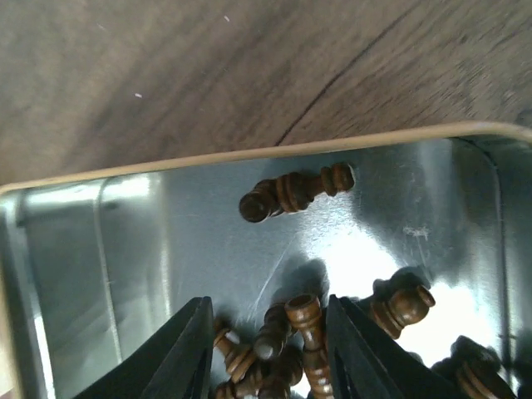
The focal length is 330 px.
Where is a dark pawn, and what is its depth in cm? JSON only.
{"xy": [287, 367], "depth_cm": 13.0}
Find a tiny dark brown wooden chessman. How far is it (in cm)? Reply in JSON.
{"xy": [270, 340], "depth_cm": 12.2}
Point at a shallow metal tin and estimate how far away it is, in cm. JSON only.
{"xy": [108, 249], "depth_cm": 17.7}
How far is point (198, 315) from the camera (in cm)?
7.7
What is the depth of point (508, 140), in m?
0.098
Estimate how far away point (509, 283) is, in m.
0.111
